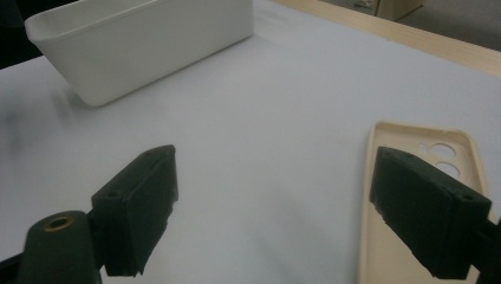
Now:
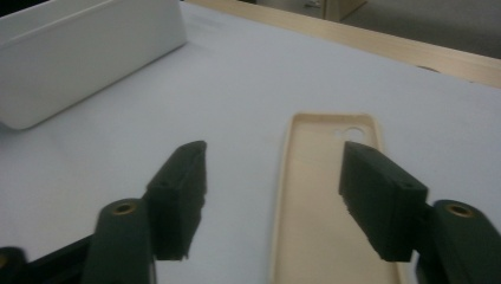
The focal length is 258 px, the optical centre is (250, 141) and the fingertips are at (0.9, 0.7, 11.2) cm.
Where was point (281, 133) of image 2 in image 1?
[360, 140]
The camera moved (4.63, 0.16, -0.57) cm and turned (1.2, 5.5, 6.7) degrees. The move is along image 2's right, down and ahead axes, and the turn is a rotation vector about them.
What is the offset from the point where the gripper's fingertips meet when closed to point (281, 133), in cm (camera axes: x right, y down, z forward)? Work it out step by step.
In image 1: (360, 140)
Lens distortion: small
Without the rotation = (360, 140) rotated by (-1.2, -5.5, -6.7) degrees = (331, 134)
Parallax in x = 331 - 281 = 50 px
Pixels from centre = 331 - 250 = 81 px
Depth = (focal length * move right - pixels from centre * move ahead) / parallax = (258 * 4.63 - 81 * (-0.57)) / 50 = (1194.54 - (-46.17)) / 50 = 1240.71 / 50 = 24.8 cm
Right of the camera = (x - centre x) * depth / focal length = (281 - 250) * 24.8 / 258 = 3.0 cm
Down from the camera = (y - centre y) * depth / focal length = (133 - 141) * 24.8 / 258 = -0.8 cm
From the fingertips = (right, down, depth) - fingertips = (3.0, -0.8, 24.8) - (0.9, 0.7, 11.2) = (2.1, -1.5, 13.6) cm
Between the fingers? no
